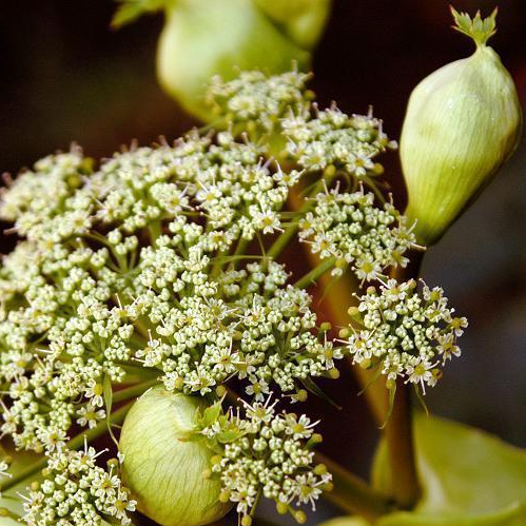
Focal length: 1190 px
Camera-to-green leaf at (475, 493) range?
12.4in
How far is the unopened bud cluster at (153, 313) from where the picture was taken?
9.3in
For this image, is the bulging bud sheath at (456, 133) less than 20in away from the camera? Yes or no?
yes
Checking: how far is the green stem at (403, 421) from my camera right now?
10.7in
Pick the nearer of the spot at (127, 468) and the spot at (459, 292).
the spot at (127, 468)
